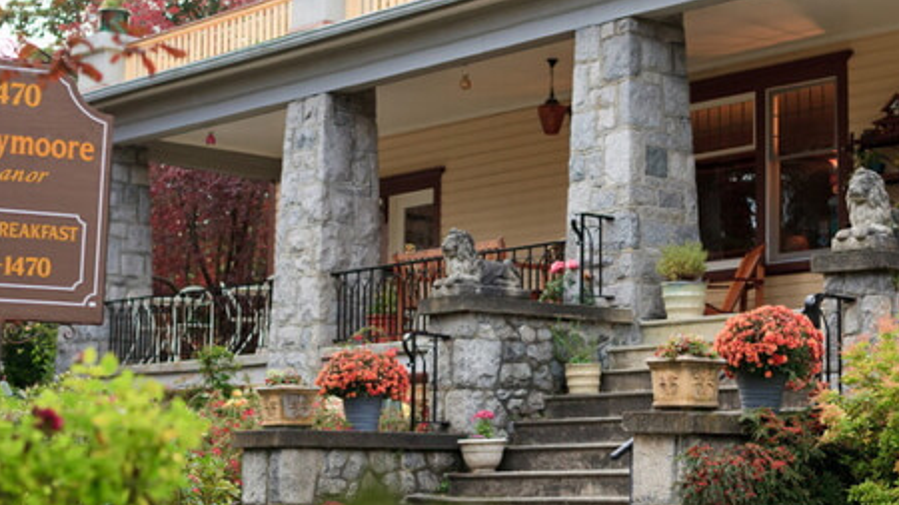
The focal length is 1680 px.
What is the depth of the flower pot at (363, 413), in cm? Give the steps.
Endpoints: (343, 407), (383, 407)
Actual span ≈ 27.9 cm
Span in the image = 383 − 343 = 40 px
Depth = focal length × actual span ÷ span in the image = 1680 × 27.9 ÷ 40 = 1171.8 cm
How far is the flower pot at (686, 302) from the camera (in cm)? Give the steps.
Endpoints: (661, 297), (706, 297)
Actual span ≈ 35.0 cm
Span in the image = 706 − 661 = 45 px
Depth = focal length × actual span ÷ span in the image = 1680 × 35.0 ÷ 45 = 1306.7 cm
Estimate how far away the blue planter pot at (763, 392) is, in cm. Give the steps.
Endpoints: (735, 381), (786, 381)
Actual span ≈ 29.7 cm
Span in the image = 786 − 735 = 51 px
Depth = focal length × actual span ÷ span in the image = 1680 × 29.7 ÷ 51 = 978.4 cm
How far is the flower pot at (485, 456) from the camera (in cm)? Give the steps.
Endpoints: (457, 444), (506, 444)
Actual span ≈ 33.6 cm
Span in the image = 506 − 457 = 49 px
Depth = focal length × actual span ÷ span in the image = 1680 × 33.6 ÷ 49 = 1152.0 cm
